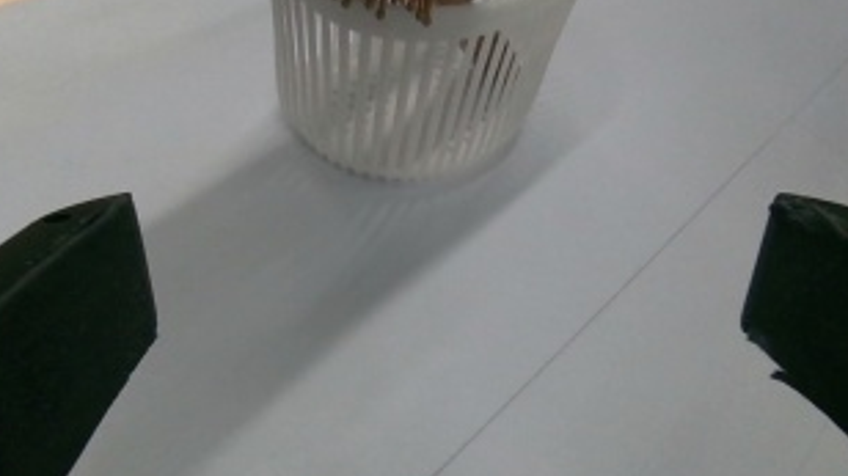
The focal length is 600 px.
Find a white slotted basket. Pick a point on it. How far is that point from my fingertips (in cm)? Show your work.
Where the fingertips would meet: at (436, 244), depth ≈ 10.8 cm
White slotted basket: at (408, 97), depth ≈ 22.0 cm
Ahead = object depth - fingertip depth = 22.0 - 10.8 = 11.2 cm
Right of the fingertips ≈ -0.5 cm
Down from the fingertips ≈ -5.9 cm
Total distance = √(ahead² + right² + down²) = √(11.2² + (-0.5)² + (-5.9)²) = 12.7 cm
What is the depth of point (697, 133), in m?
0.318
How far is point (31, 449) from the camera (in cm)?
6.4
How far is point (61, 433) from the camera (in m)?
0.068
